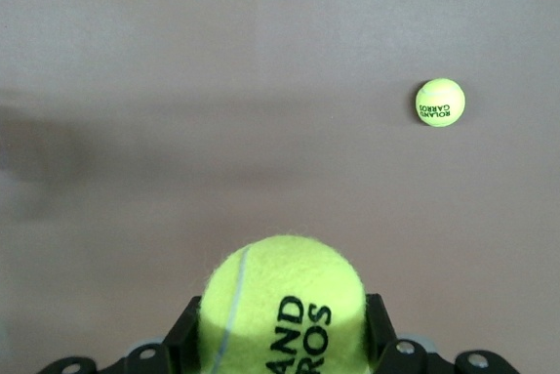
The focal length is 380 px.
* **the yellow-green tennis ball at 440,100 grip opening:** 6.6 centimeters
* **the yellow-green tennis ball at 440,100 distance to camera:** 52.0 centimeters
